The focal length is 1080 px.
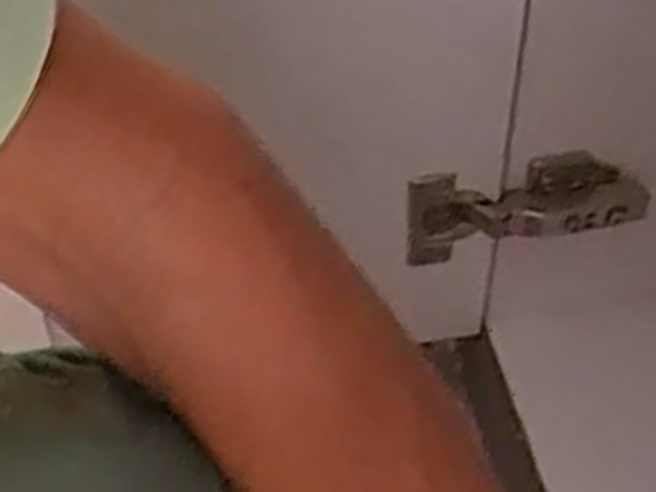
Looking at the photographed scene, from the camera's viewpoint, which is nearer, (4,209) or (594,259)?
(4,209)

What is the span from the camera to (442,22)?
485 millimetres

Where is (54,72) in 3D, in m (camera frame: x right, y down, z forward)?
(-0.059, -0.037, 0.230)

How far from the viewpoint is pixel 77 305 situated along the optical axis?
0.253 metres

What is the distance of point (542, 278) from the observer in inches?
25.49

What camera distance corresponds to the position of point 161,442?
0.264 metres

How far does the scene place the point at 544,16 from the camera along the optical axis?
525 millimetres

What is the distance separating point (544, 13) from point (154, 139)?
329 mm

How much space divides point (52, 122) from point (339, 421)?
0.308 feet

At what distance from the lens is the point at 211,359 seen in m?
0.247

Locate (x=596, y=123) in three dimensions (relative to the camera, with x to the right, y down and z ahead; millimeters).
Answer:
(147, -67, 587)

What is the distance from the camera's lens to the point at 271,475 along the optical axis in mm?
257

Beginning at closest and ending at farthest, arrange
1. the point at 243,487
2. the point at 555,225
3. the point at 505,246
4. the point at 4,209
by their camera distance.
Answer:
the point at 4,209
the point at 243,487
the point at 555,225
the point at 505,246

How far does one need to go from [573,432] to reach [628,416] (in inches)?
1.41

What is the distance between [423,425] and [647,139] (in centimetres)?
37.8

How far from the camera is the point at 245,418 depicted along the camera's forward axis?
9.92 inches

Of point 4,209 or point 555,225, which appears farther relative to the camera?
point 555,225

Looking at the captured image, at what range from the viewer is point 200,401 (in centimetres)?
25.4

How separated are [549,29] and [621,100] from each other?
0.067 m

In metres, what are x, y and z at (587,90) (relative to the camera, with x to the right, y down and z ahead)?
(0.138, -0.083, 0.570)

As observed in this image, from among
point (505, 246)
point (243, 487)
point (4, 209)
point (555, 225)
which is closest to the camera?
point (4, 209)

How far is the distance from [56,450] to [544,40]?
1.205 feet
